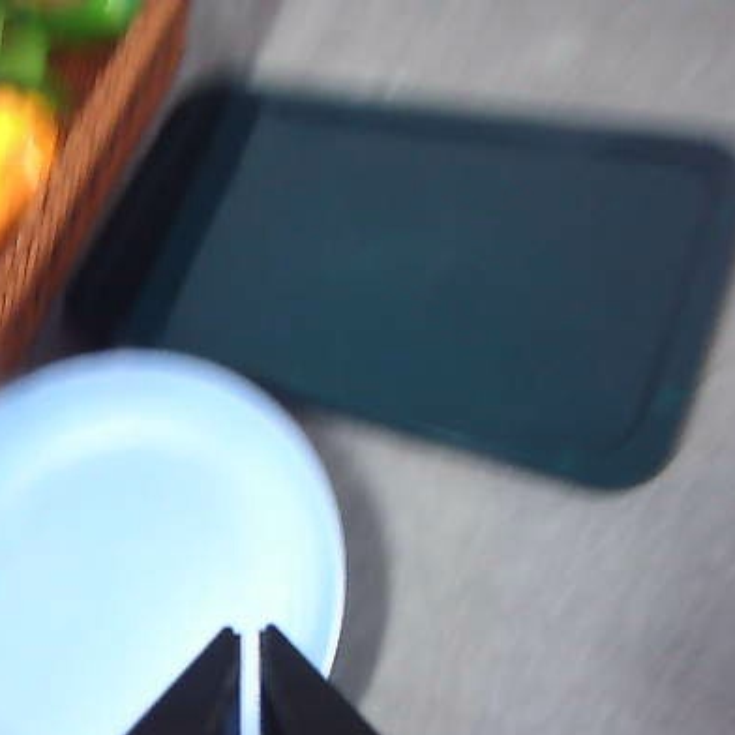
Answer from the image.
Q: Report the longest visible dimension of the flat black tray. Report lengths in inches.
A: 10.4 inches
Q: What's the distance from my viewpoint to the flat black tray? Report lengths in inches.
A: 13.5 inches
